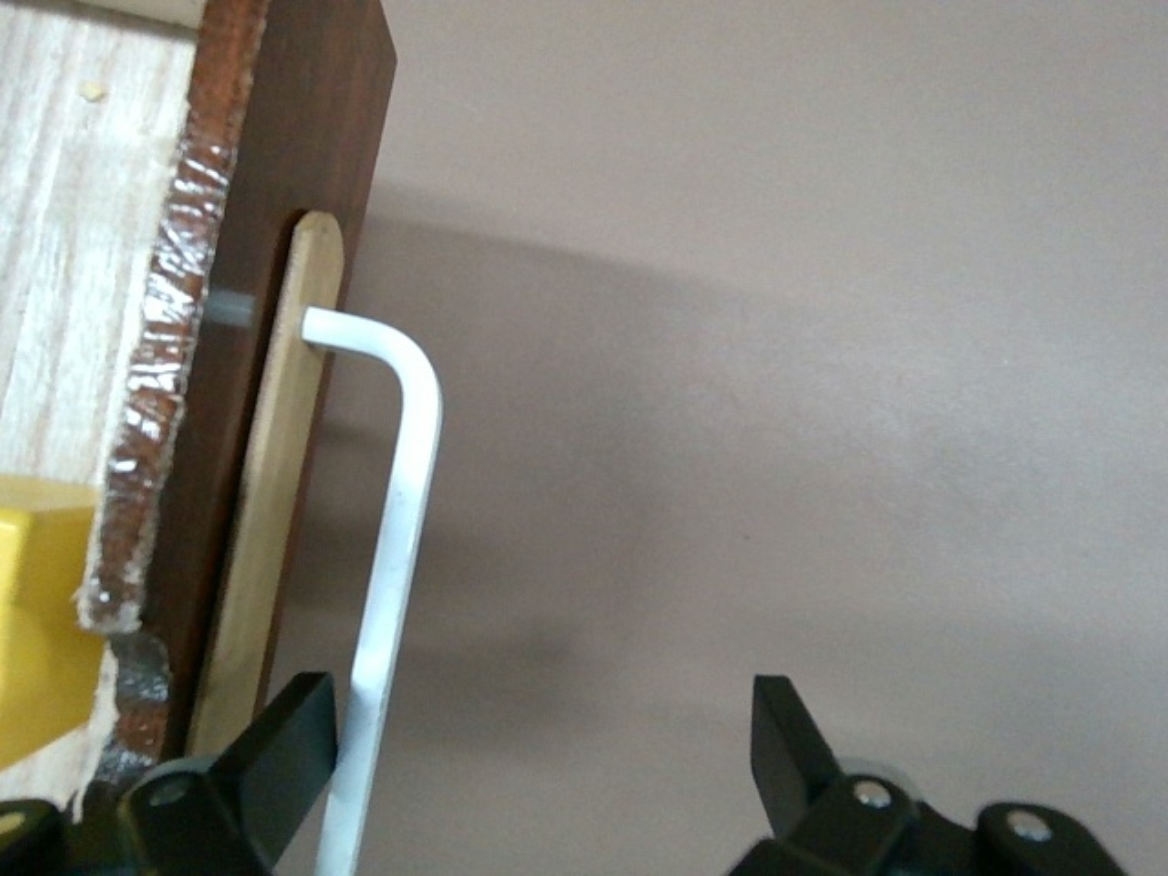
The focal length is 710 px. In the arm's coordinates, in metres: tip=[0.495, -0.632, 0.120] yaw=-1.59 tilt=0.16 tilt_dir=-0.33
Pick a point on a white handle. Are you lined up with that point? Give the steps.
White handle: pixel (393, 548)
Spot straight below the gripper: (550, 615)
Gap right in the picture ~ -0.029 m
Gap up in the picture ~ 0.040 m
Picture right, in the arm's axes = (cos(yaw), sin(yaw)) = (cos(-1.59), sin(-1.59)) = (-0.019, -1.000)
Picture up, in the arm's axes = (-sin(yaw), cos(yaw)) = (1.000, -0.019)
Move = gap right * picture right + gap up * picture up = -0.029 * (-0.019, -1.000) + 0.040 * (1.000, -0.019) = (0.041, 0.028) m
Goal = tip + move = (0.495, -0.632) + (0.041, 0.028) = (0.536, -0.604) m
Distance to move = sqrt(0.041**2 + 0.028**2) = 0.050 m
Lined up (within 0.02 m)? 0.050 >= 0.02, so no
